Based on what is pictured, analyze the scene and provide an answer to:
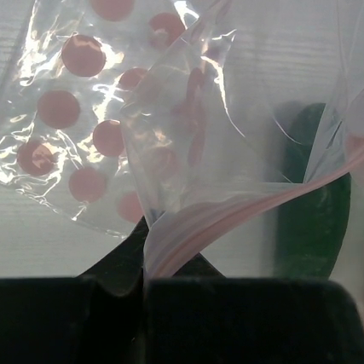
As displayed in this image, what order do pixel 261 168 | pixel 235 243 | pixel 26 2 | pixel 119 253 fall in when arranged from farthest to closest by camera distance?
1. pixel 235 243
2. pixel 261 168
3. pixel 26 2
4. pixel 119 253

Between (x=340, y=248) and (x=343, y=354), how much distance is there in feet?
0.928

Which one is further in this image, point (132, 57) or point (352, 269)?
point (352, 269)

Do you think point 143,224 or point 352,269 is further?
point 352,269

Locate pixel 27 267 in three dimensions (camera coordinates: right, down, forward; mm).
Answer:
(-125, 70, 266)

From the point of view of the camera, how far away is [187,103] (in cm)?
23.5

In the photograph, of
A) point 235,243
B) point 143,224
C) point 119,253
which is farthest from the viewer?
point 235,243

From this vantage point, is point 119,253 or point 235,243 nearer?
point 119,253

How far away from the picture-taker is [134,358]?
0.068 metres

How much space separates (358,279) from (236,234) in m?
0.118

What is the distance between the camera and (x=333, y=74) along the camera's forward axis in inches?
9.33

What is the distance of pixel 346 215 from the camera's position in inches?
9.91

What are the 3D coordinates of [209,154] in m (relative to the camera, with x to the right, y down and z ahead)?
(0.021, -0.021, 0.250)

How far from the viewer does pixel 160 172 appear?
0.250m

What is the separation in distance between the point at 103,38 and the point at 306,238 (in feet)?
0.683

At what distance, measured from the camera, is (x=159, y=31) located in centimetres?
21.7

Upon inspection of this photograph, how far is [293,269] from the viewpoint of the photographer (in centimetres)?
27.5

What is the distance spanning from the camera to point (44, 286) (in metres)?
0.034

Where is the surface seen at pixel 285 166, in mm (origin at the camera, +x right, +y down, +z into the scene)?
(77, -12, 252)

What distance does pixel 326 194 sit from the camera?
0.247m

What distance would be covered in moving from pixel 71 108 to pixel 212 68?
101mm

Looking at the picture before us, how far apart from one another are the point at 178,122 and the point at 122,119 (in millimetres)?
40

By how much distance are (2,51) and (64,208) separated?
0.116m
